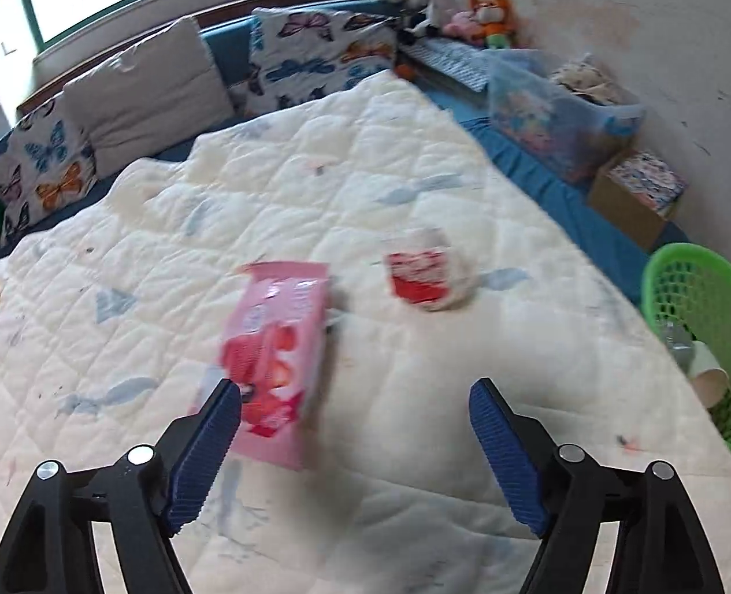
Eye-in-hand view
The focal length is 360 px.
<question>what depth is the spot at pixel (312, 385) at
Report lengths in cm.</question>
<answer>around 18.3 cm</answer>
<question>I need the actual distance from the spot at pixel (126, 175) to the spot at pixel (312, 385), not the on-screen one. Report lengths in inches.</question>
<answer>around 14.3 in</answer>
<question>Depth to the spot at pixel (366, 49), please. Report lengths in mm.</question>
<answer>around 1150 mm</answer>
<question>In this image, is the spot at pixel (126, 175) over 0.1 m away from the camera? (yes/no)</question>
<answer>yes</answer>
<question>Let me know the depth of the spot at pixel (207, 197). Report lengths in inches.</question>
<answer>around 12.8 in</answer>
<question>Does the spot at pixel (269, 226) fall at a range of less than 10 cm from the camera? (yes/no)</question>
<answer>no</answer>
